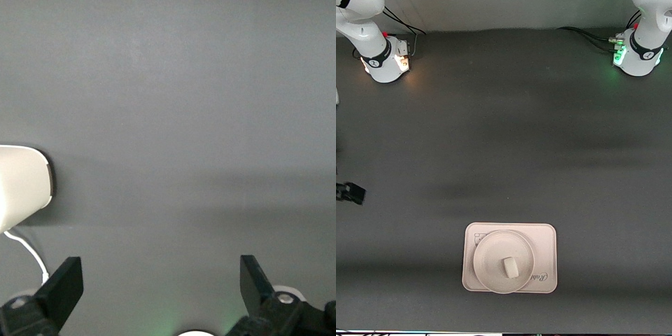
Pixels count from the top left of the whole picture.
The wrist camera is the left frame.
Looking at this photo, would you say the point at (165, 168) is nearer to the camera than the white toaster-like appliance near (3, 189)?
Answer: No.
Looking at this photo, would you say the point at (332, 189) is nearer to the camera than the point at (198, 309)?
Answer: Yes.
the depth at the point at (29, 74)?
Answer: 53.7 centimetres.
